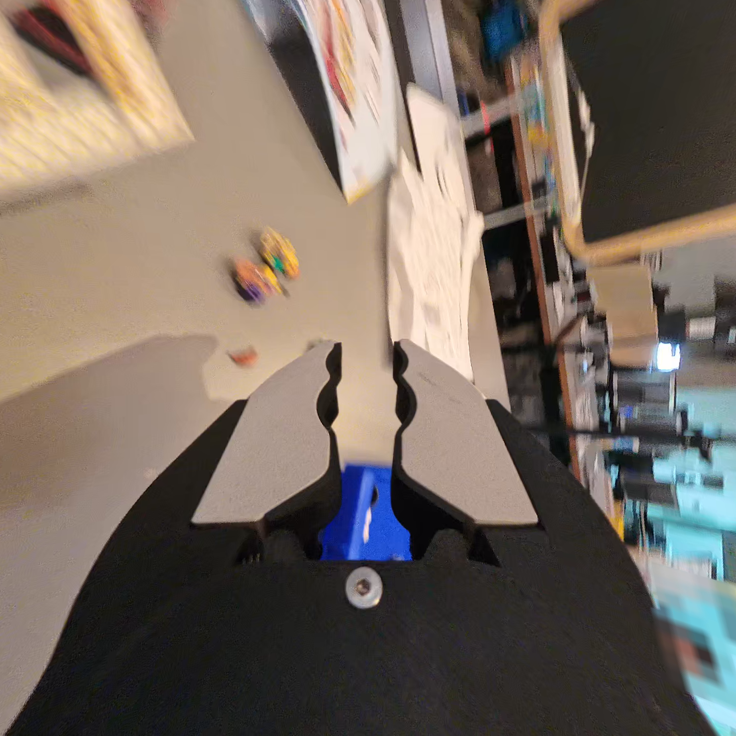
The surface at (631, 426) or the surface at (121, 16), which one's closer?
the surface at (121, 16)
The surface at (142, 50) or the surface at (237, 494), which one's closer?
the surface at (237, 494)
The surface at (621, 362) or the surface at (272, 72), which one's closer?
the surface at (272, 72)
